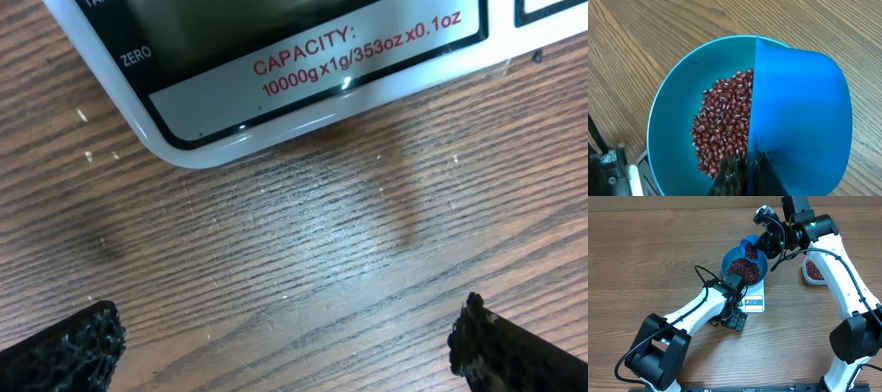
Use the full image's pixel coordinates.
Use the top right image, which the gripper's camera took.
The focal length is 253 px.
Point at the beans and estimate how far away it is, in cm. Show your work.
Pixel: (725, 123)
Edge pixels: (714, 176), (725, 79)
Size in the image = √((725 - 714)² + (176 - 79)²) = 98 px
Physical size ≈ 10.0 cm
Distance = focal length × physical size / size in the image = 253 × 10.0 / 98 = 25.8 cm
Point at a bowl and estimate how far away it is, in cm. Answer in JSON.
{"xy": [675, 96], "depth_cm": 25.1}
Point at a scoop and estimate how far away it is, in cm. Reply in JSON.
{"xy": [799, 120], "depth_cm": 10.0}
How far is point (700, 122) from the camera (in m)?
0.27
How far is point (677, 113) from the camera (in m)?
0.26
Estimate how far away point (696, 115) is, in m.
0.28
